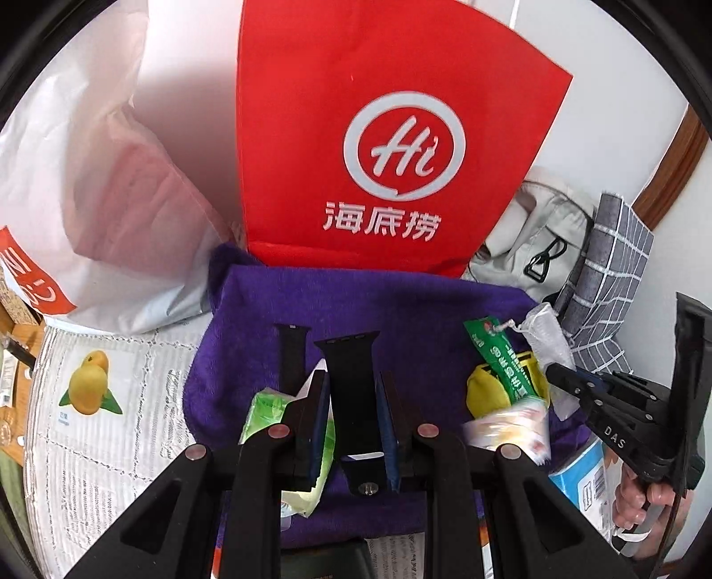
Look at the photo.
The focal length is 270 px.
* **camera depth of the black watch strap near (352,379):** 12.1cm
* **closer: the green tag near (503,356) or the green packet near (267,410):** the green packet
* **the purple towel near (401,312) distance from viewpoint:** 26.3cm
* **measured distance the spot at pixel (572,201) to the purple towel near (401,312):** 22.7cm
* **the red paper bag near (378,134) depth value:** 14.7cm
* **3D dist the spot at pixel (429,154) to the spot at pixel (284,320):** 17.6cm
